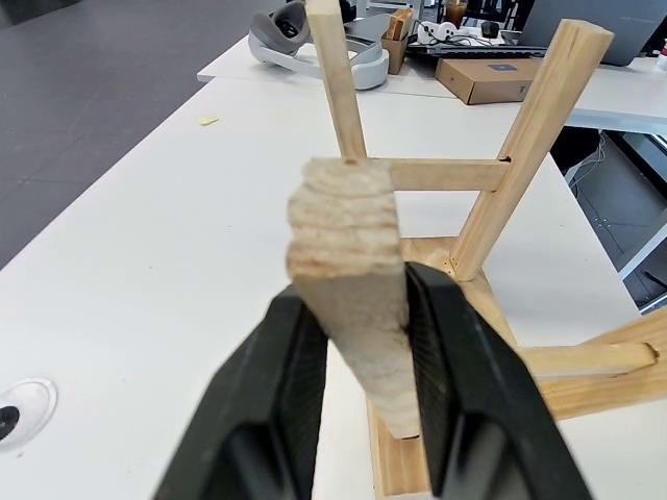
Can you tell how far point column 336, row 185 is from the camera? 76 millimeters.
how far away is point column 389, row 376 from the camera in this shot 101 millimeters.
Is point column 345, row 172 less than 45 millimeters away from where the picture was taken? No.
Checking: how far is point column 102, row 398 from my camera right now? 267 millimeters.
